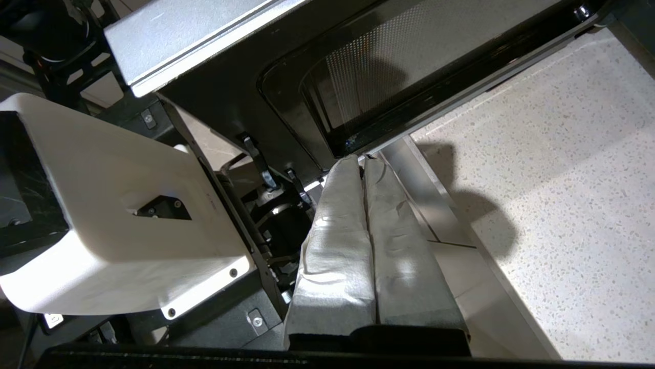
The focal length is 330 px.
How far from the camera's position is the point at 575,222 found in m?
0.348

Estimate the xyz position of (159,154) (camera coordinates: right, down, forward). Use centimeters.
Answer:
(-18.4, -3.4, 35.9)

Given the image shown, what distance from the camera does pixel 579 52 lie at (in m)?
0.363

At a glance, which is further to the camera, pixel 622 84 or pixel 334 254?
pixel 622 84

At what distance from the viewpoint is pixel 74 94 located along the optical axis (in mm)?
476

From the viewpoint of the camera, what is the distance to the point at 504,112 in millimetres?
367

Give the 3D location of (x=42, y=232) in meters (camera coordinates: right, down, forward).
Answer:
(-0.159, 0.026, 0.182)

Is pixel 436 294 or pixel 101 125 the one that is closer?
pixel 436 294

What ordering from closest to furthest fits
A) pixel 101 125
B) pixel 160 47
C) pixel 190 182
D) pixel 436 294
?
pixel 436 294
pixel 160 47
pixel 101 125
pixel 190 182

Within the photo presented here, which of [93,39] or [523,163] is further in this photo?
[93,39]

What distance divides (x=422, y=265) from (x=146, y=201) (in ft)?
0.870

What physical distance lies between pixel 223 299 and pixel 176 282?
88 millimetres

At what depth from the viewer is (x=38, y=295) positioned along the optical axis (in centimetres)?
19.7

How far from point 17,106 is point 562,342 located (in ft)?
1.651

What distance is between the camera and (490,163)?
36.4 centimetres

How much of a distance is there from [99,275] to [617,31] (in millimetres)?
526

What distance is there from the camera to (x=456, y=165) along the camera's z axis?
0.369m

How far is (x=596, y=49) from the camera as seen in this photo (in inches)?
14.18

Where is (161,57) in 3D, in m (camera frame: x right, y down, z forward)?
(-0.057, -0.044, 0.112)

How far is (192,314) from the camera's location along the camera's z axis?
0.415 meters

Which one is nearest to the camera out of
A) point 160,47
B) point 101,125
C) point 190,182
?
point 160,47

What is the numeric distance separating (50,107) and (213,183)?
0.228 m

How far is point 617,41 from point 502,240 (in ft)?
0.823
